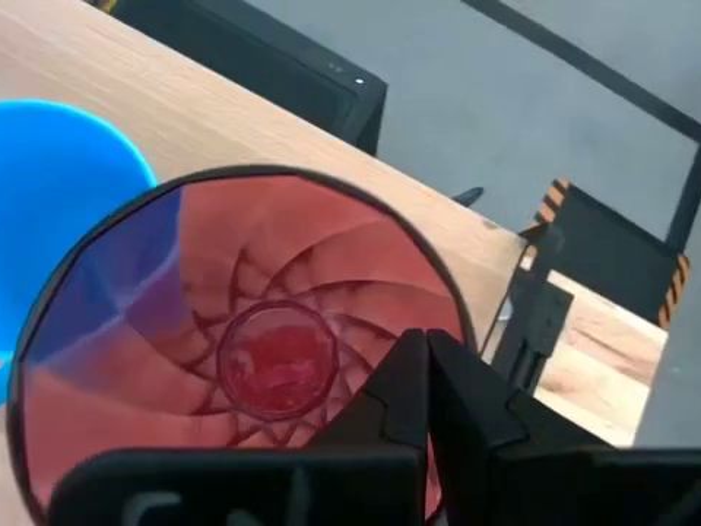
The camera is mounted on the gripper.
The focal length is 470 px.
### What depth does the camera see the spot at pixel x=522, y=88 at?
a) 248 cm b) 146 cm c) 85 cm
b

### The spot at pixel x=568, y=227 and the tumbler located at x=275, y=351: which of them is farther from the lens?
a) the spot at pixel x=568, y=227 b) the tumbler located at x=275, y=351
a

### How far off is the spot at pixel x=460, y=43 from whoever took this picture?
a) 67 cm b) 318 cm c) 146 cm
c

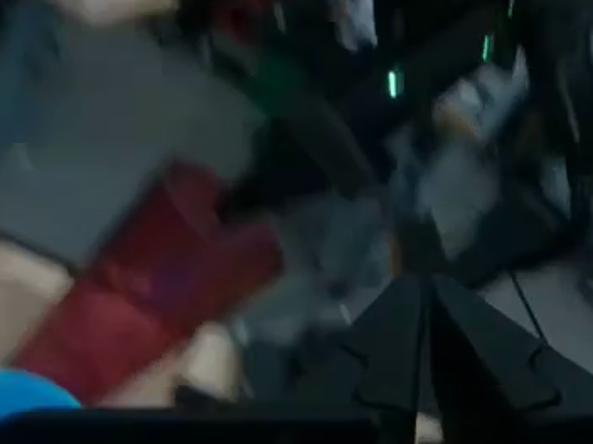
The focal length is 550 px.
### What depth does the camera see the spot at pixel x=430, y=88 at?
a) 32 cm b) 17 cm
a

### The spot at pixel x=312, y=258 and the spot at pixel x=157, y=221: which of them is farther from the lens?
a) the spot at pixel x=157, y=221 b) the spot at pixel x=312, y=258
b

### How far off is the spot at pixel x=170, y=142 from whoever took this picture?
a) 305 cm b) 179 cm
a

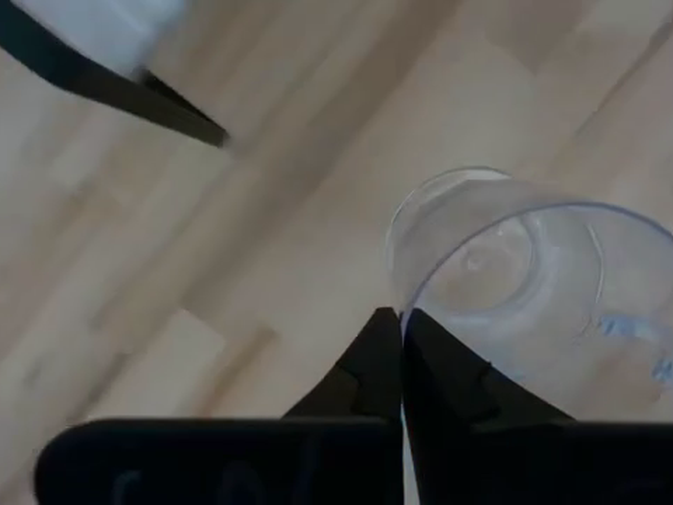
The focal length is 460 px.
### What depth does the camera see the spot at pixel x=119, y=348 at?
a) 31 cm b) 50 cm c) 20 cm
a

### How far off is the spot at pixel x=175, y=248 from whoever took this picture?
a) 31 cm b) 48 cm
a

